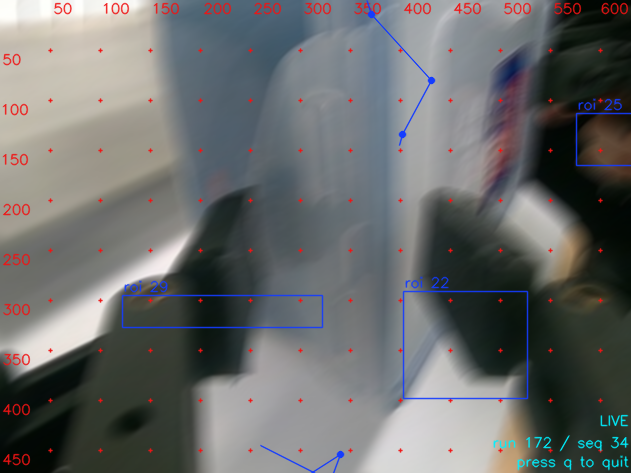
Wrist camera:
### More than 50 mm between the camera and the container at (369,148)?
Yes

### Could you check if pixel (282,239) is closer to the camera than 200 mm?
Yes

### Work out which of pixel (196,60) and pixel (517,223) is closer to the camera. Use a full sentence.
Depth-wise, of pixel (196,60) and pixel (517,223), the nearer is pixel (196,60).

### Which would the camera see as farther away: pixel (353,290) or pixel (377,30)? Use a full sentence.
Checking pixel (353,290) against pixel (377,30), the farther from the camera turns out to be pixel (353,290).

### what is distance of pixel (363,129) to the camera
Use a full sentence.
In this image, the depth of pixel (363,129) is roughly 98 mm.

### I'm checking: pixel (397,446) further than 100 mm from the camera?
Yes

